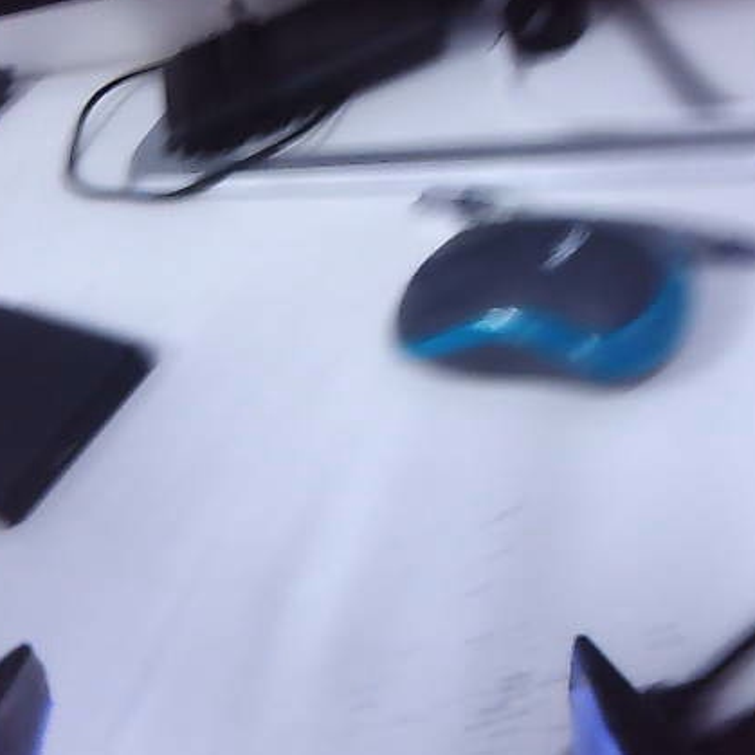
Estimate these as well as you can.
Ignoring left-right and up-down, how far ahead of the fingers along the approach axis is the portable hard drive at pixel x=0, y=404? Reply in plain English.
The approach-axis offset between the TCP and the portable hard drive at pixel x=0, y=404 is 20.1 cm.
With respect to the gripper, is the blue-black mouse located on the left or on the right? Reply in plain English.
To grasp the blue-black mouse, the jaws have to slide right.
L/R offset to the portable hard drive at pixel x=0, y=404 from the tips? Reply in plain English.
With respect to the gripper tips, the lateral displacement of the portable hard drive at pixel x=0, y=404 is 15.1 cm to the left.
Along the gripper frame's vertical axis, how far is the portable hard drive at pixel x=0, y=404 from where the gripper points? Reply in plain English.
The gripper's vertical error to the portable hard drive at pixel x=0, y=404, expressed in its own frame, is 11.6 cm down.
